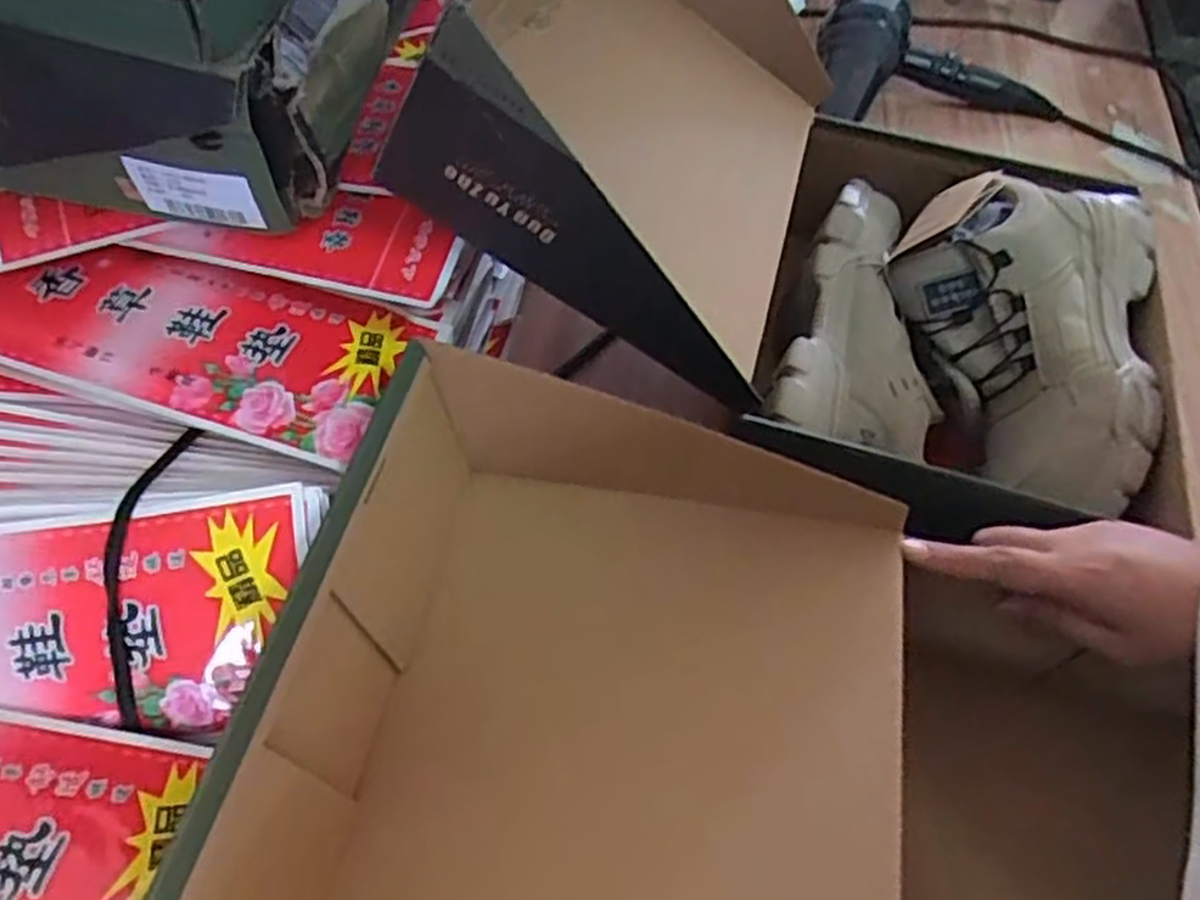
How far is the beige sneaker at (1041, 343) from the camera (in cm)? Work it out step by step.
Opposite edges: (1028, 179), (1028, 494)
Actual span across the view ≈ 22.1 cm
Apparent span = 494 - 179 = 315 px
Focal length ≈ 870 px
Distance from the camera = focal length × actual span / apparent span = 870 × 22.1 / 315 = 61.0 cm
